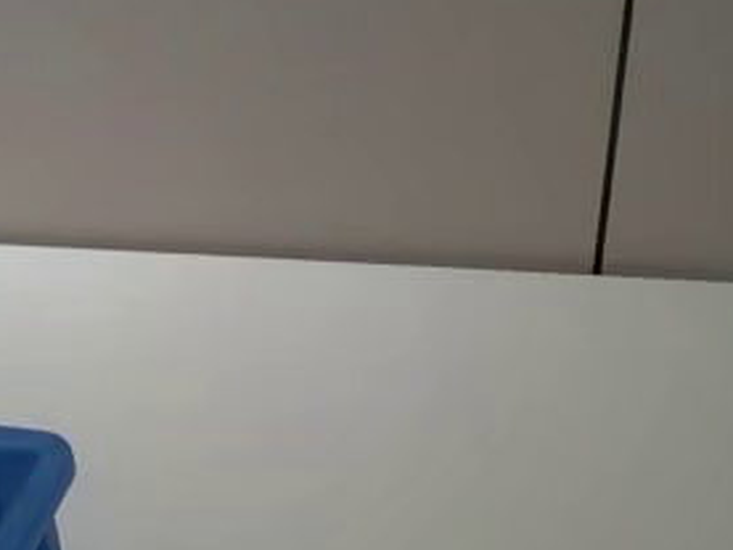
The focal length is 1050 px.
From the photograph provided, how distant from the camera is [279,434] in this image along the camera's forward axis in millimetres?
426

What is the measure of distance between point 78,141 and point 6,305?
96 millimetres

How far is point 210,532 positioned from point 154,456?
5.2cm

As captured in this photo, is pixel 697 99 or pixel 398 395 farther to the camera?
pixel 697 99

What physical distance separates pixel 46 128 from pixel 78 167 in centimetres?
2.6

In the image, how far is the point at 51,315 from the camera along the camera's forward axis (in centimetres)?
50.5

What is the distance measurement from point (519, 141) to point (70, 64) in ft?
0.748

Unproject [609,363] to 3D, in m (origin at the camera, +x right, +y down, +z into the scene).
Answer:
(0.108, 0.040, 0.468)

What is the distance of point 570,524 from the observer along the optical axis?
38.1 centimetres

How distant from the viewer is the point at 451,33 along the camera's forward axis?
499 millimetres

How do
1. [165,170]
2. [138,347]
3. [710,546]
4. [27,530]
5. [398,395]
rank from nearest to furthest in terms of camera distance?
[27,530]
[710,546]
[398,395]
[138,347]
[165,170]

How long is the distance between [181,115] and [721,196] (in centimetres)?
27.2

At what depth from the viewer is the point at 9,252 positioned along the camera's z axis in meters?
0.558

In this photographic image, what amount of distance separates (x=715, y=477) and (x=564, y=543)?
0.242 feet

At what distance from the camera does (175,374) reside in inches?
18.25

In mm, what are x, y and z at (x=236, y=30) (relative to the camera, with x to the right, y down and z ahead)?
(-63, -118, 510)

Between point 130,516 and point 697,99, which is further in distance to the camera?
point 697,99

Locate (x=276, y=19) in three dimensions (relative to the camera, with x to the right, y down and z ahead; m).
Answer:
(-0.043, -0.121, 0.506)

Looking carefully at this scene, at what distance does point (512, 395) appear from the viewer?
449 millimetres

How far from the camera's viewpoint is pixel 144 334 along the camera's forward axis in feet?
1.611

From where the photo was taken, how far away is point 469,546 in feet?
1.220

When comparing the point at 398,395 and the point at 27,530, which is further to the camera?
the point at 398,395

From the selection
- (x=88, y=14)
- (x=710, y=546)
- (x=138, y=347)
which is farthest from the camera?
(x=88, y=14)
